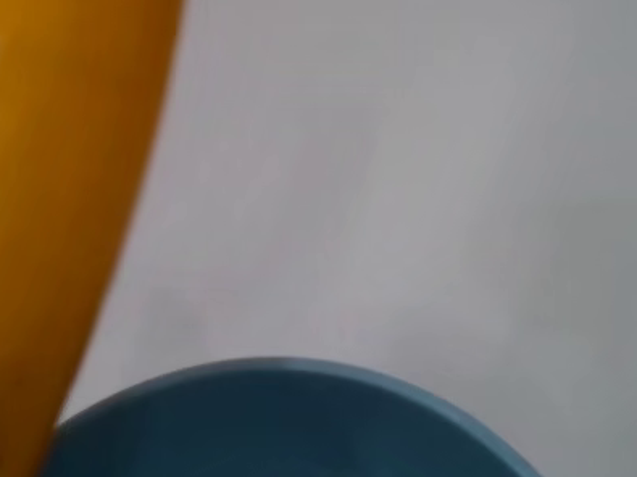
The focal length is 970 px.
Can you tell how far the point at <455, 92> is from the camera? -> 48 cm.
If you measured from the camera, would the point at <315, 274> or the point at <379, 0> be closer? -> The point at <315, 274>.
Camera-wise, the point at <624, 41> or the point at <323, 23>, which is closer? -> The point at <624, 41>.
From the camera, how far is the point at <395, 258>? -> 42 cm.
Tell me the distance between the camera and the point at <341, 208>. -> 45 cm.
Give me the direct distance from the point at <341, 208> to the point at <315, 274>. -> 4 cm.
